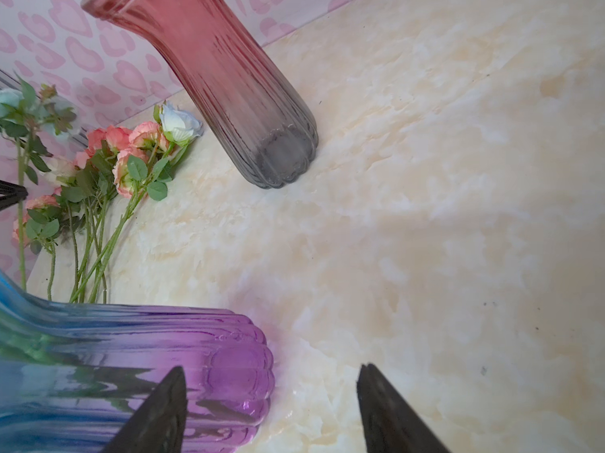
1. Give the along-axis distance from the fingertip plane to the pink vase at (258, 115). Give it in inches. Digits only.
8.0
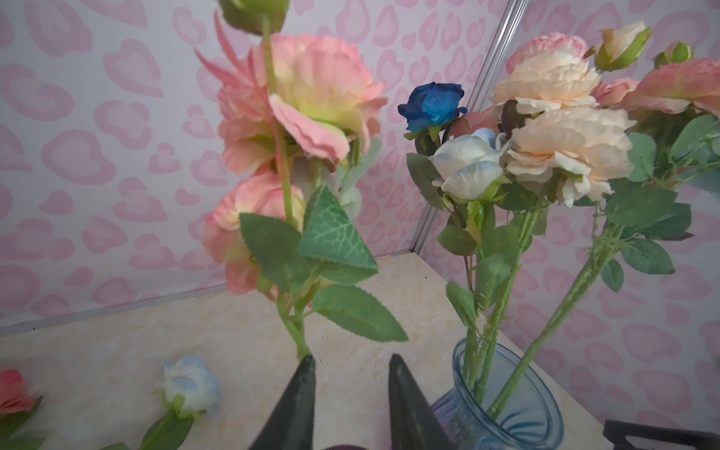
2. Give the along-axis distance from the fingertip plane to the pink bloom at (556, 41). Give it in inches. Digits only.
10.3
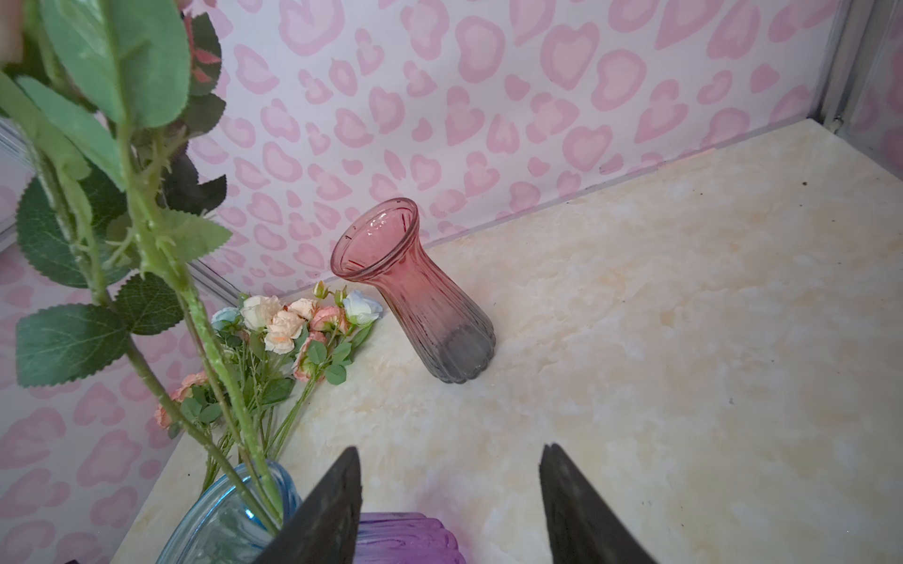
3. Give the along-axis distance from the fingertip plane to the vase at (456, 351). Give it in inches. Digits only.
9.3
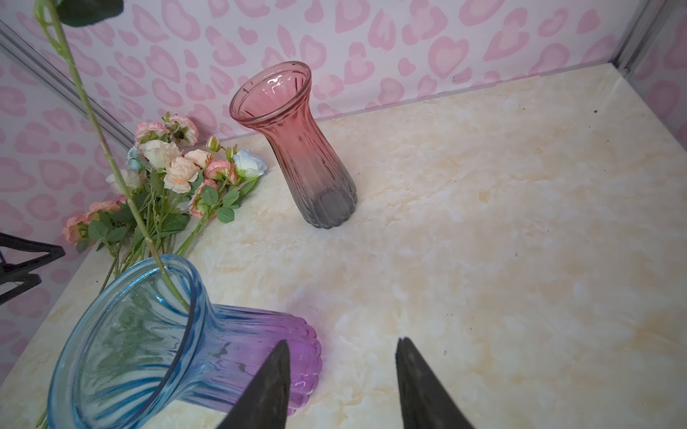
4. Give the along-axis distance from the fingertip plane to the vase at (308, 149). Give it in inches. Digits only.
9.7
